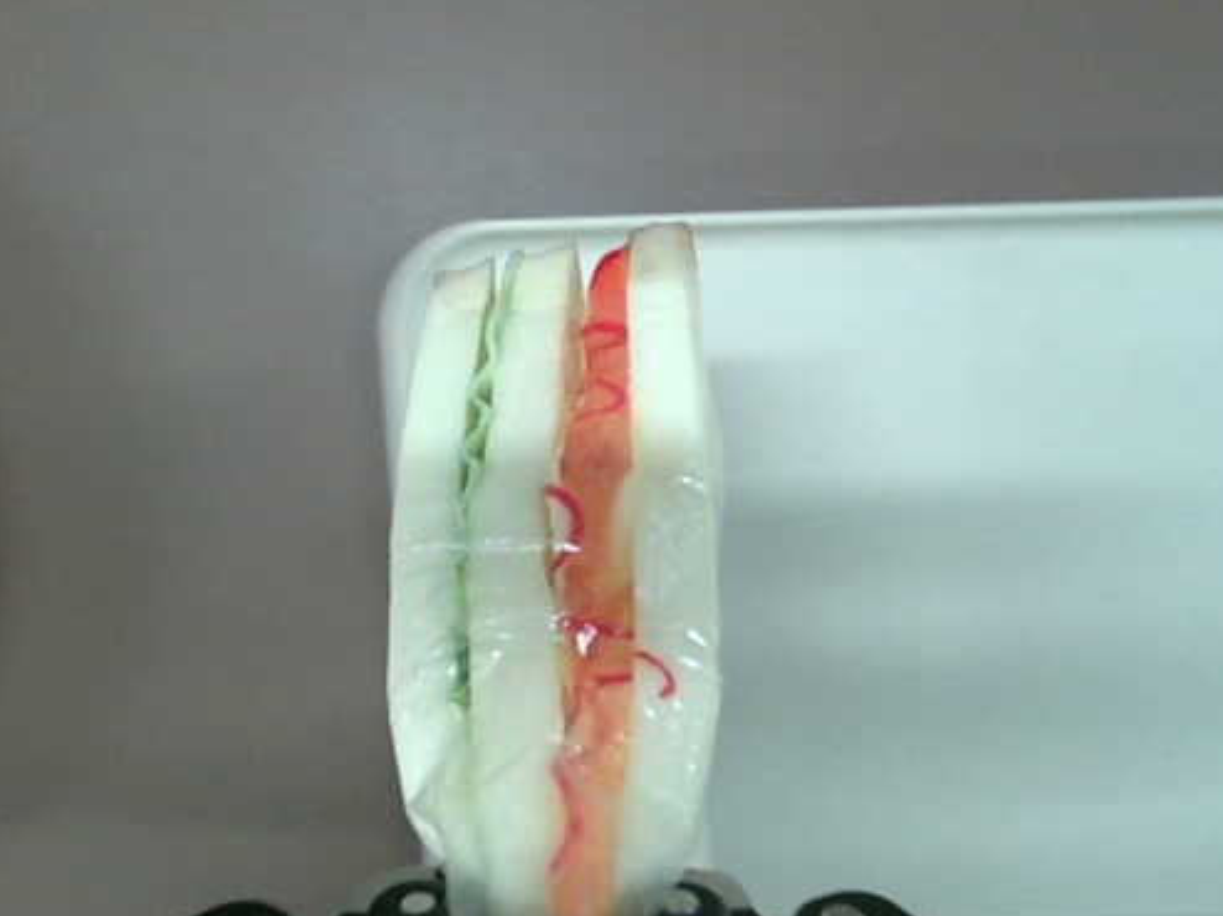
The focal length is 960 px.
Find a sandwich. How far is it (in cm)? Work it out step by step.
Pixel: (553, 659)
Opposite edges: (389, 663), (719, 663)
Span in the image = 719 - 389 = 330 px
True span ≈ 4.9 cm
Depth = focal length · true span / span in the image = 960 · 4.9 / 330 = 14.3 cm
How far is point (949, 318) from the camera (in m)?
0.304
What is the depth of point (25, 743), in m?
0.329
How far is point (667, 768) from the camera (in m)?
0.128
